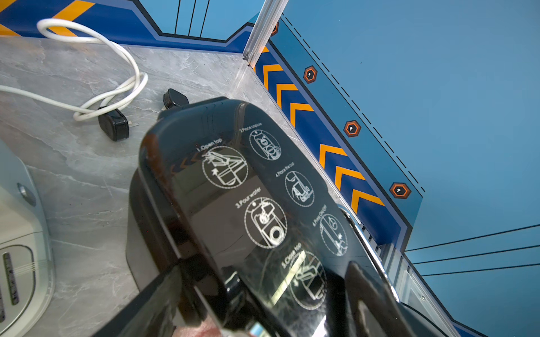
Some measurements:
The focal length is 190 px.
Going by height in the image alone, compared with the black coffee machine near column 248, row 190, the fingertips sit lower.
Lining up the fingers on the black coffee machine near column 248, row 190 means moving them 0.9 centimetres to the left and 3.2 centimetres up.
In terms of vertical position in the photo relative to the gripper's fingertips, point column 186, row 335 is further down.
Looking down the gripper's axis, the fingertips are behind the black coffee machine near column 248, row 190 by 2.2 centimetres.
